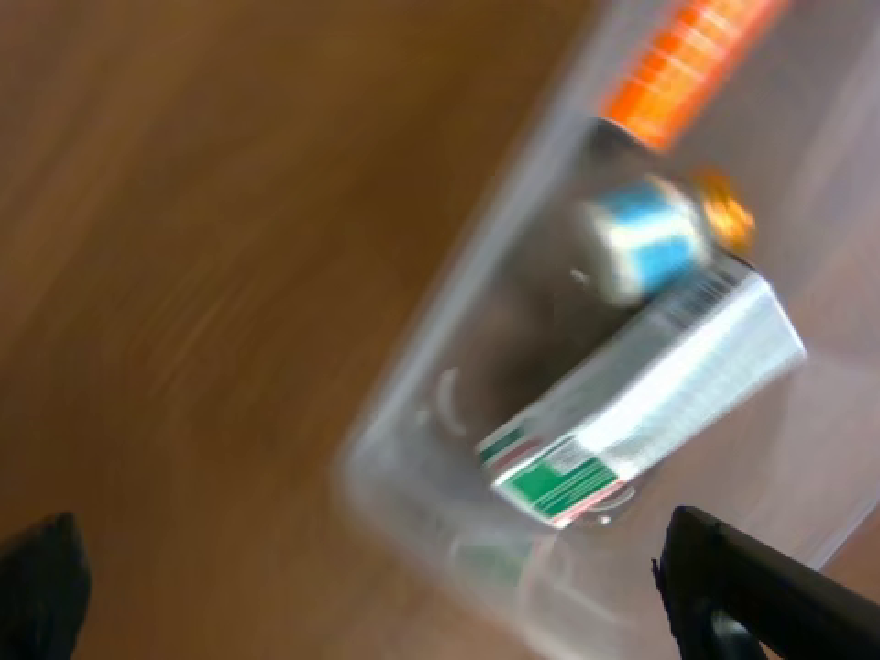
In the end effector's own frame, reaching the container at (x=827, y=127) takes a move of 7 inches right, 2 inches up and 7 inches forward.
